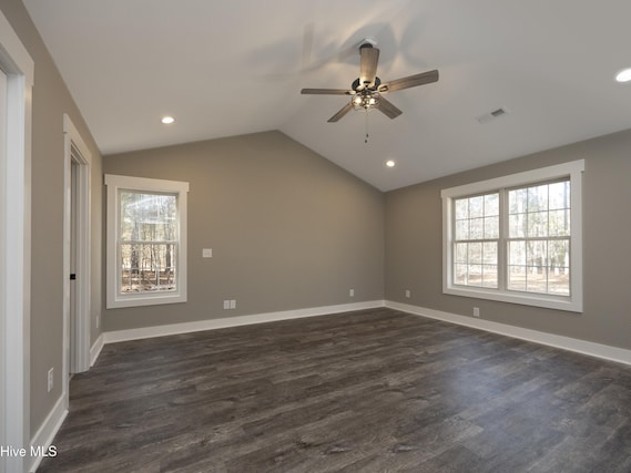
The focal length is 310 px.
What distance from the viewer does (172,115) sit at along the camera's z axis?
3.30 meters

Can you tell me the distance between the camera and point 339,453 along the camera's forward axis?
71.5 inches

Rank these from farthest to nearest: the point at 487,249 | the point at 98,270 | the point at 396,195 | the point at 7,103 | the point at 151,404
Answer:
the point at 396,195 → the point at 487,249 → the point at 98,270 → the point at 151,404 → the point at 7,103

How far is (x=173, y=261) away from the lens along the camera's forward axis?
14.4 feet

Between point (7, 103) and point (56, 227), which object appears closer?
point (7, 103)

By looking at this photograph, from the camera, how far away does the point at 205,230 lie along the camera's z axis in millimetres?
4560

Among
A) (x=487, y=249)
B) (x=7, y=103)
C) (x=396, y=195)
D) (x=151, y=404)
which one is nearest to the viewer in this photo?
(x=7, y=103)

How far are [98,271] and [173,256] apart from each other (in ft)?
3.17

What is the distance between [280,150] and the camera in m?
5.21

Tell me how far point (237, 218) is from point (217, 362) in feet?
7.42

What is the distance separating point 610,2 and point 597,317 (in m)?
3.07

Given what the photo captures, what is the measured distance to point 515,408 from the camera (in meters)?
2.36

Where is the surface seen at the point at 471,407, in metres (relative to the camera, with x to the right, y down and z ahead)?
(1.18, 1.29, 2.37)

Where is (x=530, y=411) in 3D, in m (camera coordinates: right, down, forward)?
(1.58, 1.29, 2.31)

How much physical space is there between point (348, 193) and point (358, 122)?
1.71 m

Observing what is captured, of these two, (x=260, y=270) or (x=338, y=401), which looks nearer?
(x=338, y=401)

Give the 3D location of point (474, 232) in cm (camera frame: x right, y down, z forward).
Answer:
(252, -7, 497)

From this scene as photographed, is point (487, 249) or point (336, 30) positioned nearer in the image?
point (336, 30)

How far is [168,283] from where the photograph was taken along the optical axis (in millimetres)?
4384

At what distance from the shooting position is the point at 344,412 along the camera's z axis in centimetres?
227

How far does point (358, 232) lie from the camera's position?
6.05 meters

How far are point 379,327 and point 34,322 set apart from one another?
401cm

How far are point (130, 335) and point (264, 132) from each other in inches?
140
